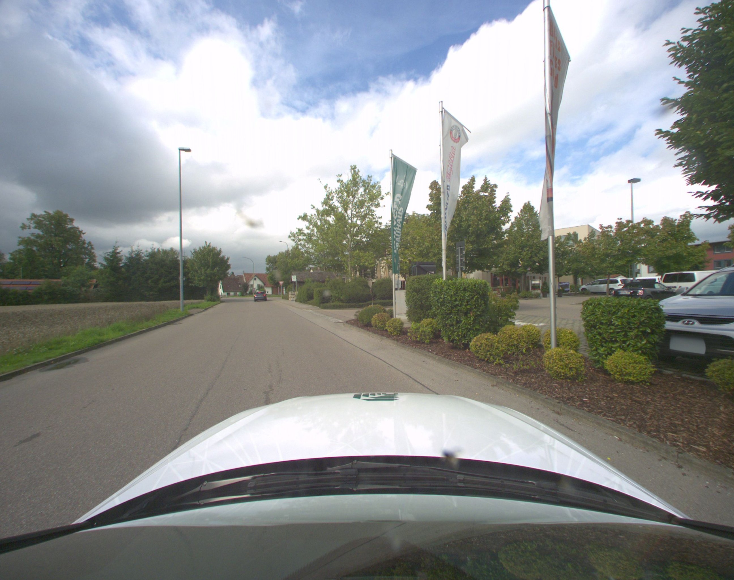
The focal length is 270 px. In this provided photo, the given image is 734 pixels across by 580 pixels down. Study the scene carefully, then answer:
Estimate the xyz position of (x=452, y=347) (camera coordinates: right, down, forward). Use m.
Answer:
(1.83, 1.33, 6.28)

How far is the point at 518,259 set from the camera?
86.1ft

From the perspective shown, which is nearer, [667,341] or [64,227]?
[667,341]

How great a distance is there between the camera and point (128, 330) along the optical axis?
11.2 meters

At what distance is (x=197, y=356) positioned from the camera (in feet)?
22.8

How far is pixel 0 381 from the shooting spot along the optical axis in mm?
5236

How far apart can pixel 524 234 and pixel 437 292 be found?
953 inches

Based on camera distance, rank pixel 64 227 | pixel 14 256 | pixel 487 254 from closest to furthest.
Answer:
pixel 487 254 → pixel 14 256 → pixel 64 227

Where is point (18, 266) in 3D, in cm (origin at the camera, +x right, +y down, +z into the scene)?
(-7551, -463, 5859)

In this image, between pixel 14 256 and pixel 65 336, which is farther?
pixel 14 256

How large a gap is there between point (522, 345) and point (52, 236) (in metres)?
101

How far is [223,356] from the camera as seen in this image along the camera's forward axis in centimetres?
680

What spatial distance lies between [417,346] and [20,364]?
9.01m

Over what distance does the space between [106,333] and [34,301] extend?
42.8m

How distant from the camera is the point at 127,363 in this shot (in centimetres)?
643

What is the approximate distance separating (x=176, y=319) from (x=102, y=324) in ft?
16.7

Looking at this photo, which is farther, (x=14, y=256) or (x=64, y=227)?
(x=64, y=227)

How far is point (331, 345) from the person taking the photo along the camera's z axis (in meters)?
7.72

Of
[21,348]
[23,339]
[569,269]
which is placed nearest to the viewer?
[21,348]

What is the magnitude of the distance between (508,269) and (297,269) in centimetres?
3029

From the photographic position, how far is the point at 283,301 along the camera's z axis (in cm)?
3680

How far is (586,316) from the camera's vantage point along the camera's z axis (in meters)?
4.34

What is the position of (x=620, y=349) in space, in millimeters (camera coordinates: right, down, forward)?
(3784, 922, 4178)
